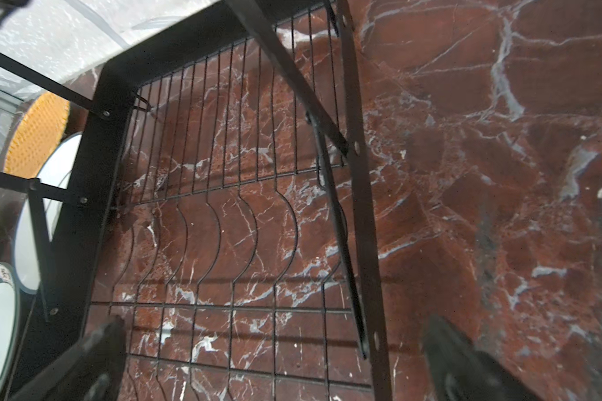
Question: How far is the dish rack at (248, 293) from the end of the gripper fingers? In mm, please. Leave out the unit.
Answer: 161

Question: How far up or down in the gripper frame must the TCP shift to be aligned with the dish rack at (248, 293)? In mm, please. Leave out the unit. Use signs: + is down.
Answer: 115

